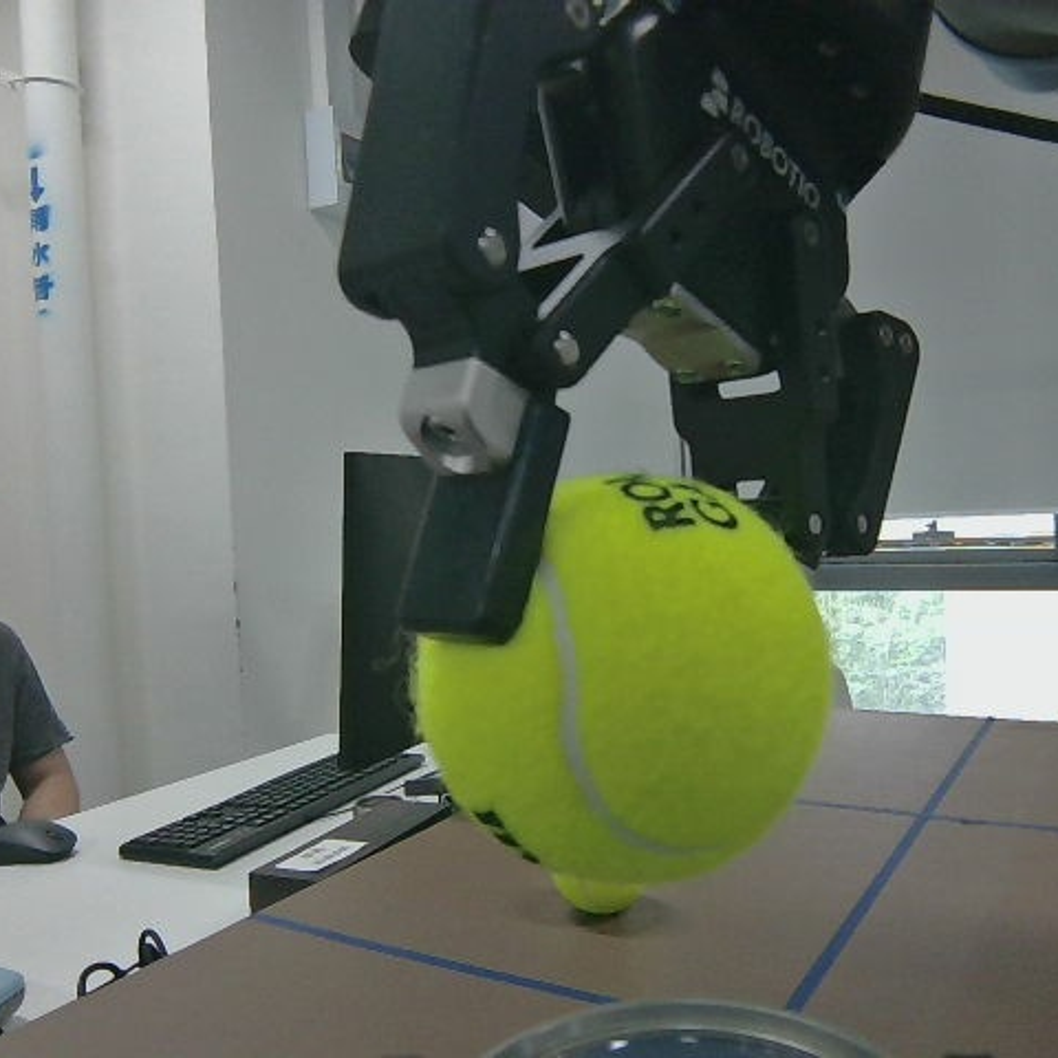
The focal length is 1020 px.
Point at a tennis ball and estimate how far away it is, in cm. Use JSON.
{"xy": [633, 739], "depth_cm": 15.3}
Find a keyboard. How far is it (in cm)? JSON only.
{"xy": [254, 816], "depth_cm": 125.6}
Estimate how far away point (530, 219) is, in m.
0.172
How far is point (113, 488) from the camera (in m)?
2.442
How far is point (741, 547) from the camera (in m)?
0.165
